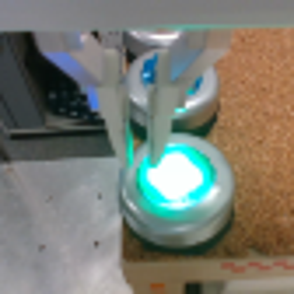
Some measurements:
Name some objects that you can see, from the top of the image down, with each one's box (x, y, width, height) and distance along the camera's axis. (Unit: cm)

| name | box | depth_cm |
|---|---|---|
| silver round push light | [122, 32, 60, 24] | 29.1 |
| silver round push light | [126, 49, 94, 81] | 24.6 |
| silver round push light | [119, 133, 115, 115] | 20.1 |

